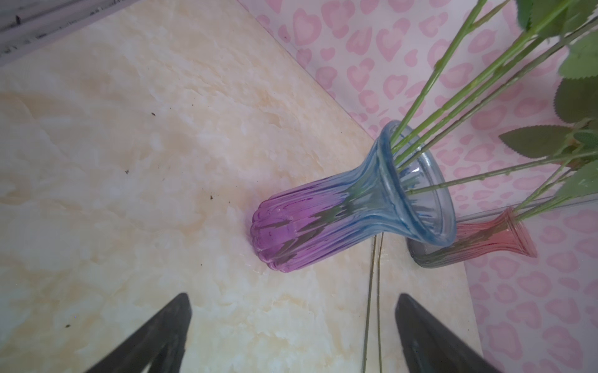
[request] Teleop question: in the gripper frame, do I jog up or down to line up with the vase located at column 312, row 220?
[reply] Down.
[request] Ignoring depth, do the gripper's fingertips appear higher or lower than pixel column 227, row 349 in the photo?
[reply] Higher.
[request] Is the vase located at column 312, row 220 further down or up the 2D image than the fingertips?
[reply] Up.
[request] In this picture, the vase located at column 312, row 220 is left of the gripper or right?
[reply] Right.
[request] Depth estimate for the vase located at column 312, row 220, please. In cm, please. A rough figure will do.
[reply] 22 cm.
